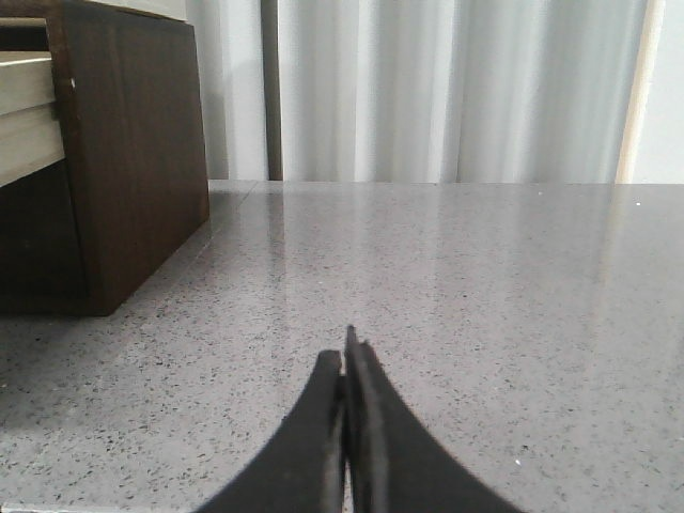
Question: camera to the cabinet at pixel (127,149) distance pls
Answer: It's about 0.396 m away.

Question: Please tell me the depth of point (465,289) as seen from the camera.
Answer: Roughly 0.430 m from the viewpoint.

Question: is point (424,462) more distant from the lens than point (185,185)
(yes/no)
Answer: no

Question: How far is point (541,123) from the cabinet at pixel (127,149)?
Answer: Roughly 0.587 m.

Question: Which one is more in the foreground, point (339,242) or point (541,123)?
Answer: That would be point (339,242).

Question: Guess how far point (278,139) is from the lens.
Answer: Roughly 0.787 m from the viewpoint.

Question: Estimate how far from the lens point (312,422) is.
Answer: Depth: 0.082 m.

